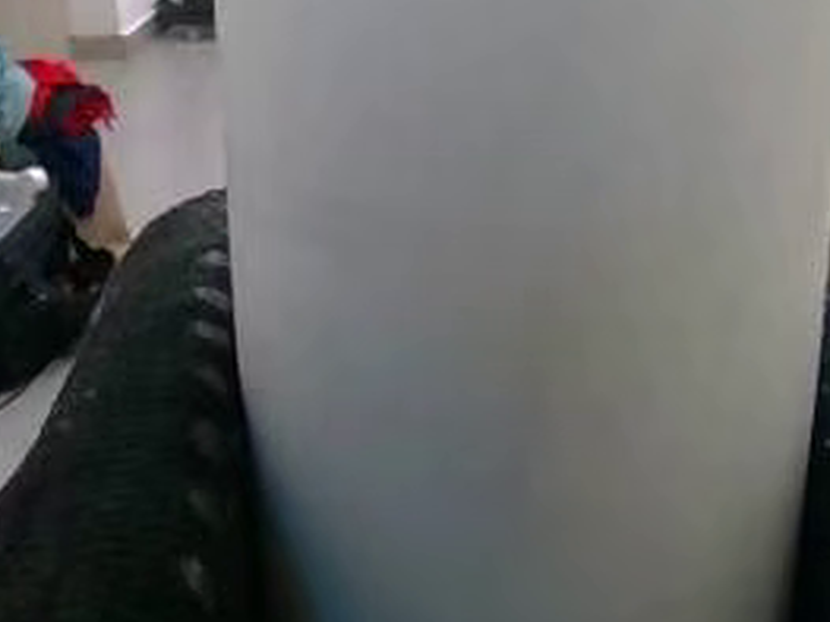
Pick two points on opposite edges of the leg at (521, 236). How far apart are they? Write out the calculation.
Actual size ≈ 3.0 cm
Endpoints: (235, 236), (828, 236)
Size in pixels = 828 − 235 = 593 px
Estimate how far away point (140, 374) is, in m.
0.07
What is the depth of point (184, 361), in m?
0.07
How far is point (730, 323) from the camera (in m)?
0.06
